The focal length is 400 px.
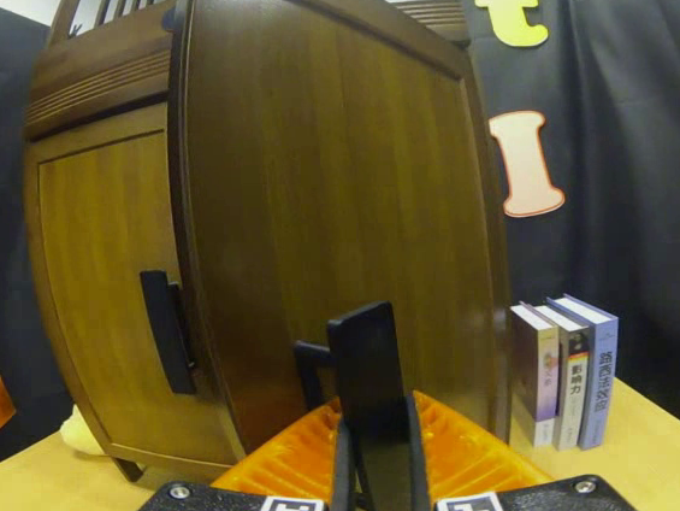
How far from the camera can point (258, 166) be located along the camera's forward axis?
0.143m

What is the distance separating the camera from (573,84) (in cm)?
84.4

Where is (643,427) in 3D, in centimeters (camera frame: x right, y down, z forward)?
(48.2, 34.3, 43.2)

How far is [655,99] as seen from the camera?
568 millimetres

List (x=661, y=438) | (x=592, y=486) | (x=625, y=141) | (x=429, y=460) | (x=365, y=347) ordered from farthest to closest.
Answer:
(x=625, y=141), (x=661, y=438), (x=365, y=347), (x=429, y=460), (x=592, y=486)

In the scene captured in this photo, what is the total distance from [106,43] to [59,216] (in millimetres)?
242

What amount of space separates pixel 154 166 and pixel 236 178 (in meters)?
0.275

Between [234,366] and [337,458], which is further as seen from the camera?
[234,366]

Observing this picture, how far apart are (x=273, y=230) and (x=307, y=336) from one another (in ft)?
0.169

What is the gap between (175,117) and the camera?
0.389ft

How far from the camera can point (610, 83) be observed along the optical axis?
0.695 m

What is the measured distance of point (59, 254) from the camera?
0.385 metres

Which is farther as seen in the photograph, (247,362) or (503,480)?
(247,362)

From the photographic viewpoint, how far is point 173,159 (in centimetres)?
12.2

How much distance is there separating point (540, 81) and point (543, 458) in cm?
103.8

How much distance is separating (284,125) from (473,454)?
0.493 ft

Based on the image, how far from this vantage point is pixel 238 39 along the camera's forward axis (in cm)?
12.9

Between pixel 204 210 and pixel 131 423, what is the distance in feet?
1.493

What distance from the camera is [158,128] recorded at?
34.8cm

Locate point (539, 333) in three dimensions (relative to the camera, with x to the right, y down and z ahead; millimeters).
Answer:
(269, 127, 469)

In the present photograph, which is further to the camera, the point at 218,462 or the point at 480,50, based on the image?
the point at 480,50

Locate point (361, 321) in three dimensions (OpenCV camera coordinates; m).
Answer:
(0.007, 0.023, 0.119)

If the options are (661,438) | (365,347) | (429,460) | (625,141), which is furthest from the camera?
(625,141)
